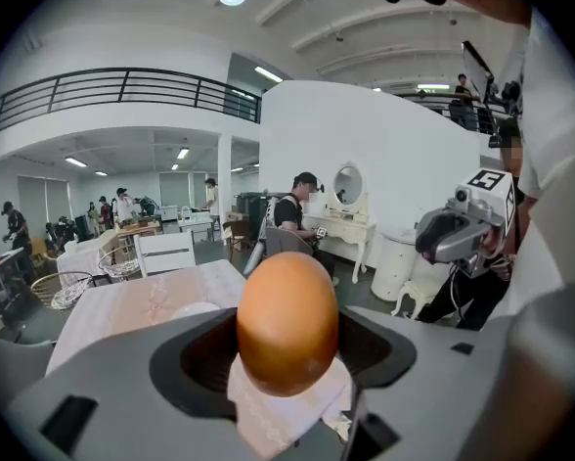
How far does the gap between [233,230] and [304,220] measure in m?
1.113

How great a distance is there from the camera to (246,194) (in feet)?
9.223

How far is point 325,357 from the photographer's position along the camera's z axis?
0.242ft

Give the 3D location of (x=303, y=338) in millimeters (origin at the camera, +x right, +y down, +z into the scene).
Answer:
(9, 60, 71)

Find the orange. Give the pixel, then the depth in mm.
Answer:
(287,323), 74 mm

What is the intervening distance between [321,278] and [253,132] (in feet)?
13.409

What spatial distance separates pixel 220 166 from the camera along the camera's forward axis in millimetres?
2899

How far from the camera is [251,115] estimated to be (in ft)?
10.672

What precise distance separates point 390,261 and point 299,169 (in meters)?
2.186

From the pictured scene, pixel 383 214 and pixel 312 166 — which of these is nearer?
pixel 383 214

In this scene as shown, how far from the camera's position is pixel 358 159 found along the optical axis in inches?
76.61

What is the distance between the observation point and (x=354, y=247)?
2.190 meters

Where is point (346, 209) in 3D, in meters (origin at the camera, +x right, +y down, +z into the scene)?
(0.898, -0.317, 2.145)

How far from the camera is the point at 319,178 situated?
2445 mm

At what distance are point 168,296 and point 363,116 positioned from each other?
279.6cm

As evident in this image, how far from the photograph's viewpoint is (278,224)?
1231 millimetres

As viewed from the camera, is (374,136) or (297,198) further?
(374,136)
